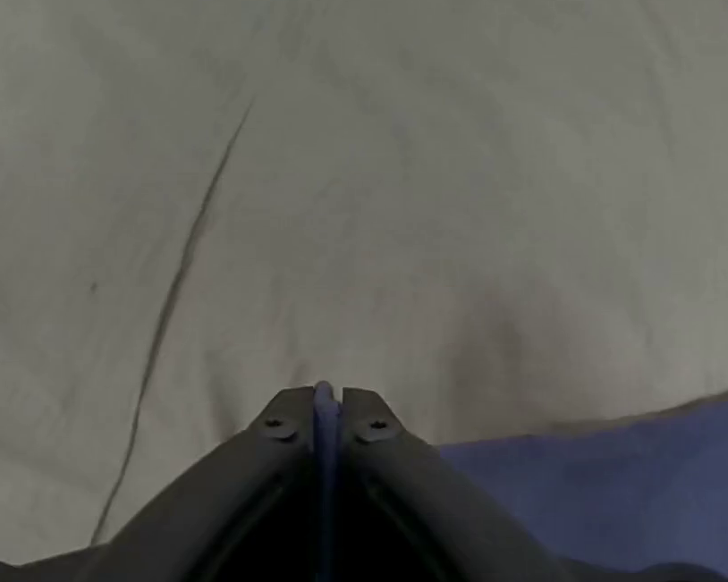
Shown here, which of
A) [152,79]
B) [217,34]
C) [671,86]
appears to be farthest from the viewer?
[671,86]

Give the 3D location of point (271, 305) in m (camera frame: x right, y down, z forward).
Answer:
(-0.041, 0.007, 0.223)

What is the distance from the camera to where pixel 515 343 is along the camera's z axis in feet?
0.76

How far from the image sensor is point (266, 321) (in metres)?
0.22

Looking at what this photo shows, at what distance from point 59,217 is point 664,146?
15.28 inches

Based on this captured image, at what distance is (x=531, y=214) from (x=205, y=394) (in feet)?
0.62

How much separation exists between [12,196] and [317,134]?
6.85 inches

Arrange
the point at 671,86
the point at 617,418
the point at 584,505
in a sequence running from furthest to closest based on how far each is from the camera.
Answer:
the point at 671,86, the point at 617,418, the point at 584,505

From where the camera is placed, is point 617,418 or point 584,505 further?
point 617,418

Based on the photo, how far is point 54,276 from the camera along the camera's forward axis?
20.9 centimetres

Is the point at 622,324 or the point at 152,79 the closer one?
the point at 622,324

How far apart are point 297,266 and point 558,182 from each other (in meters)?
0.16

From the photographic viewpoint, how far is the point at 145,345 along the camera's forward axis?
0.20 metres

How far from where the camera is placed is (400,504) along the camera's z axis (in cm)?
7.9

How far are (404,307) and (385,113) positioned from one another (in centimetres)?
12.5

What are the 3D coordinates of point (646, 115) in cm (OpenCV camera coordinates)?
(21.6, -12.1, 33.0)

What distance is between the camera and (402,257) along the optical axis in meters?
0.24

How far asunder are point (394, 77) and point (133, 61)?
17.3 centimetres

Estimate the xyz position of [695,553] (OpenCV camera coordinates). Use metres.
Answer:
(0.145, 0.125, 0.180)

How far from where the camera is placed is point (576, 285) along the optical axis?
25.1 cm

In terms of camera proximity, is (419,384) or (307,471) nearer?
(307,471)

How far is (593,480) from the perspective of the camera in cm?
19.8

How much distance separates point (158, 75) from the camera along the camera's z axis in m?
0.28
